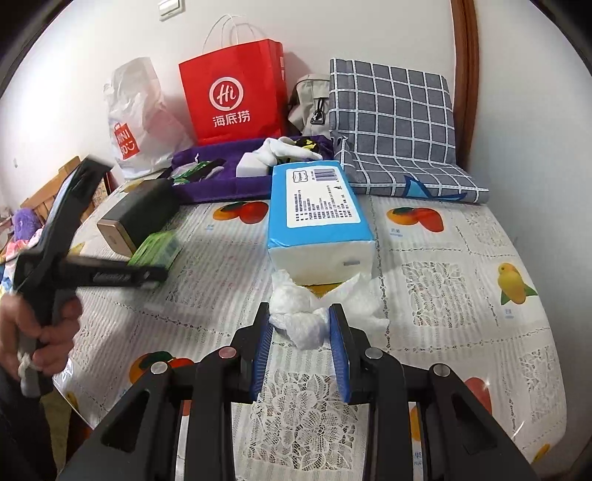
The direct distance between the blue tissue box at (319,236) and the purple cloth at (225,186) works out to 20.8 centimetres.
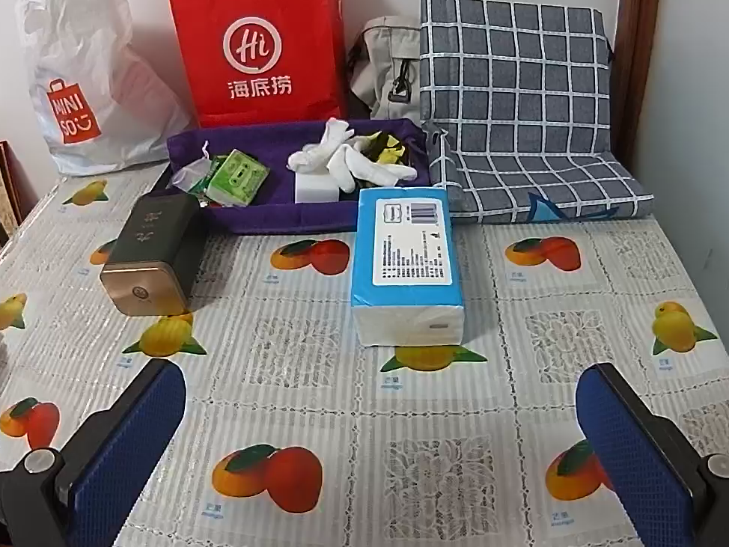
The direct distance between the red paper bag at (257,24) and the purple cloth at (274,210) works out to 27.9 centimetres.
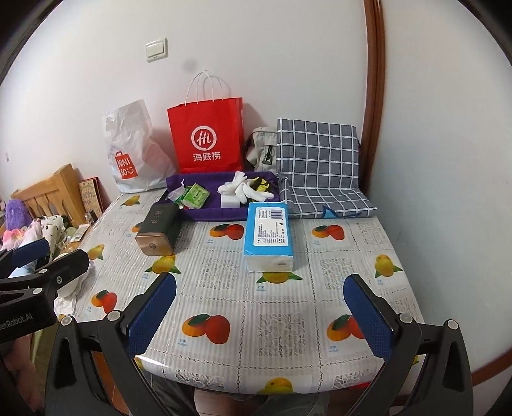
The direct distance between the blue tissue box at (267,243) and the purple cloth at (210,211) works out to 18.9 centimetres.
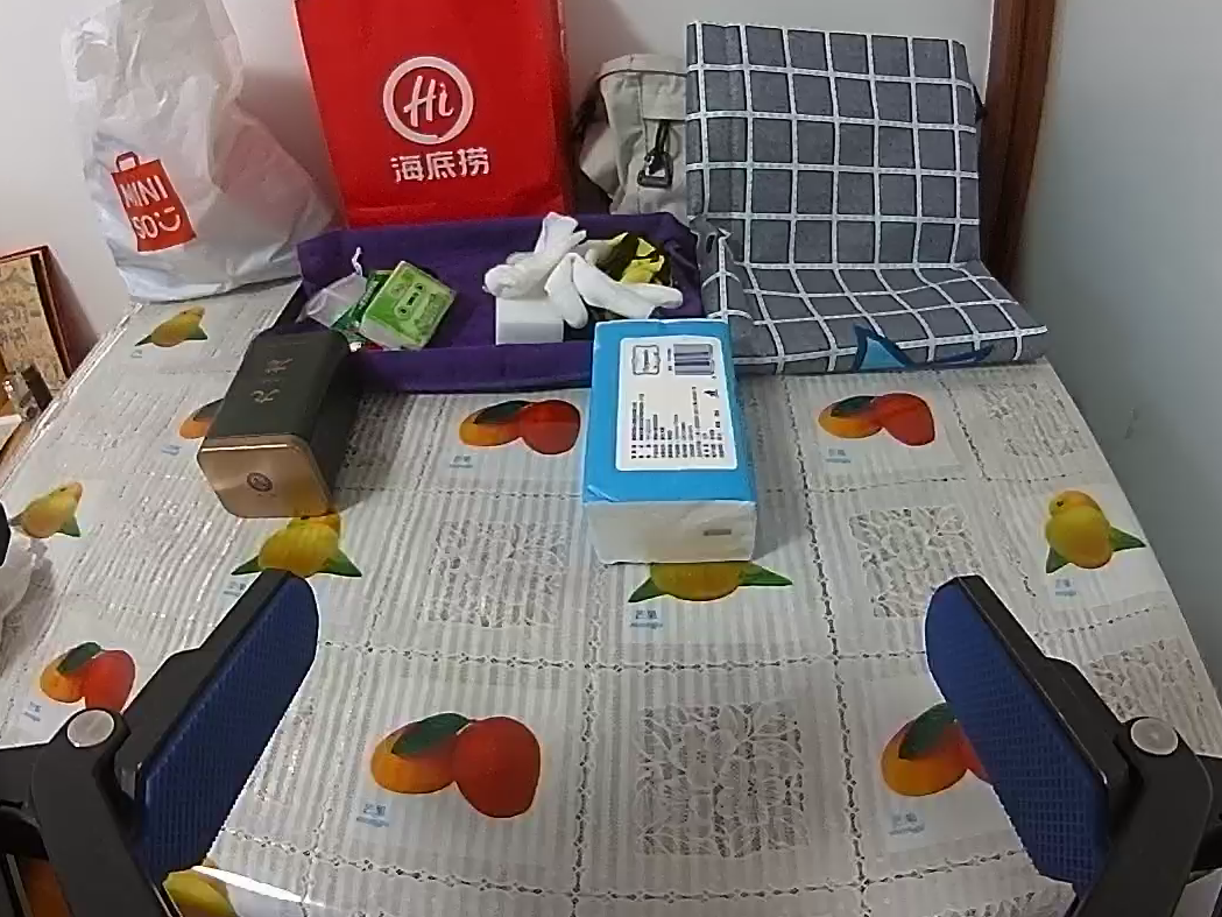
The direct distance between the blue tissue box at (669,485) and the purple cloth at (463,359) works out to 20.1 centimetres.
